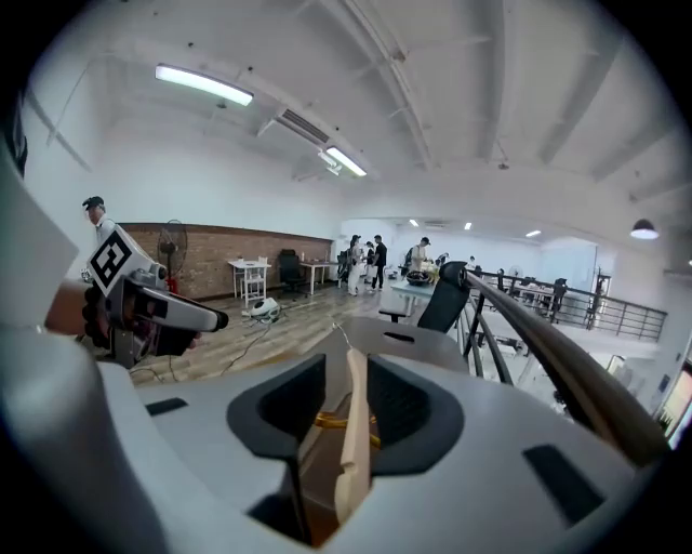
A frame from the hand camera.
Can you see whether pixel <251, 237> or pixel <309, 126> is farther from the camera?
pixel <251, 237>
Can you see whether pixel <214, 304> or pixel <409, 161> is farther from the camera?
pixel <409, 161>
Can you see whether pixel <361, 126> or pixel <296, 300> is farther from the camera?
pixel <296, 300>
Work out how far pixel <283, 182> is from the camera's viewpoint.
approximately 334 centimetres
